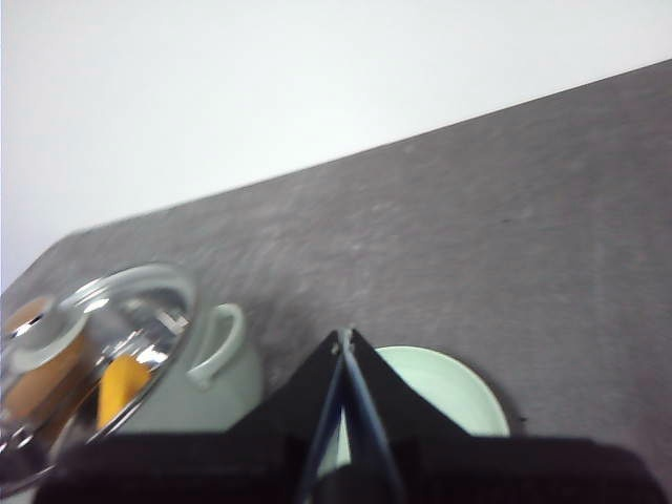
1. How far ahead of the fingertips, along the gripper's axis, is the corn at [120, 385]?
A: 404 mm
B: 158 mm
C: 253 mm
C
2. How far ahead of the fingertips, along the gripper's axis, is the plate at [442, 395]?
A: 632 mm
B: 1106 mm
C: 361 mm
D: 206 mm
D
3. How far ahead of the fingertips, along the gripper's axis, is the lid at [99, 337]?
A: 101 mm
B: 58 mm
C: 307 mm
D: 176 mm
C
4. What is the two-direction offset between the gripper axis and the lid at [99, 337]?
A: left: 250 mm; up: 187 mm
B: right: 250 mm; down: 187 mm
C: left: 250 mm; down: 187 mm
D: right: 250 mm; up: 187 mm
C
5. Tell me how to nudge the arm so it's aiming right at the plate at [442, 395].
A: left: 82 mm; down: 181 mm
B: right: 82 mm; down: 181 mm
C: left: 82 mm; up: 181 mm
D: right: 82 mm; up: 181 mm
B
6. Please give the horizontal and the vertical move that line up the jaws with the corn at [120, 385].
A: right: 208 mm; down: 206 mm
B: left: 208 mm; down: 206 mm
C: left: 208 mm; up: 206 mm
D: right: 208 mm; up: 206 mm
B
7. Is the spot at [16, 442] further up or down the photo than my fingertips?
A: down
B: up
A
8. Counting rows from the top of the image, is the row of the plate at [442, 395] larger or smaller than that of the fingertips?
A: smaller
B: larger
B
